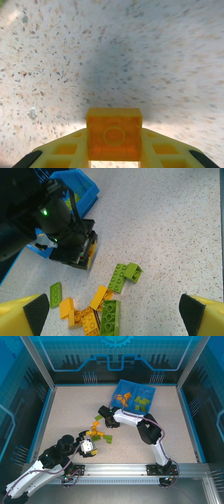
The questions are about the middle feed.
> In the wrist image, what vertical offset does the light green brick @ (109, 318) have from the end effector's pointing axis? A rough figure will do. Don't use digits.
sixteen centimetres down
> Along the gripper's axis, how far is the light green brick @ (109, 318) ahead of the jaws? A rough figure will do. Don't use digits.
eleven centimetres
